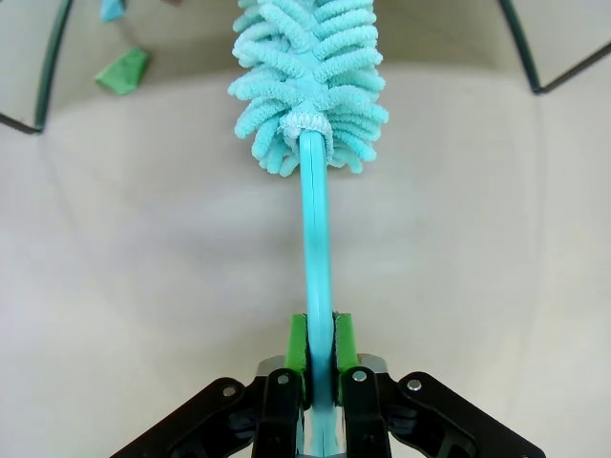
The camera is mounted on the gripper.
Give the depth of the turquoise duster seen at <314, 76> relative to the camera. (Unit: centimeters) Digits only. 12.8
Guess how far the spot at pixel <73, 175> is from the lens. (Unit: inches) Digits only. 8.1
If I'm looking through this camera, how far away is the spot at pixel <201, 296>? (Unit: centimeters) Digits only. 20.6
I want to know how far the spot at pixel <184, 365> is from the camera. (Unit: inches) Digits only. 8.1
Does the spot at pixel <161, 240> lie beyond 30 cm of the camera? nope
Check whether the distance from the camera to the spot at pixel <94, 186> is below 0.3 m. yep
